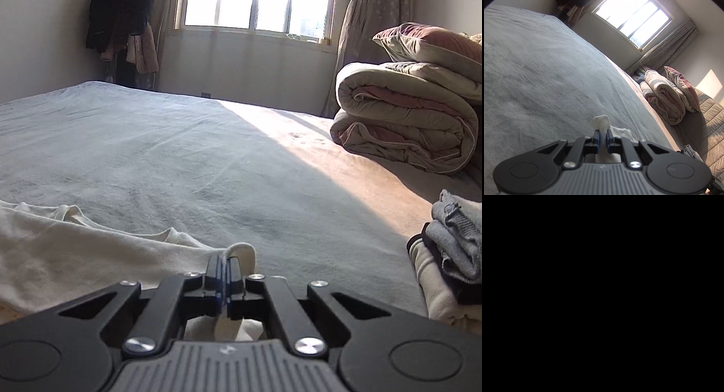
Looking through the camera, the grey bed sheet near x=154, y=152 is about 58 centimeters away.
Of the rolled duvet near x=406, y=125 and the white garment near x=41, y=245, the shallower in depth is the white garment.
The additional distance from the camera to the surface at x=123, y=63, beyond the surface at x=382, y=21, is 46 centimeters.
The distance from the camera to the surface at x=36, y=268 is 19 centimeters.
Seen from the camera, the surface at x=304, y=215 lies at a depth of 42 centimeters.
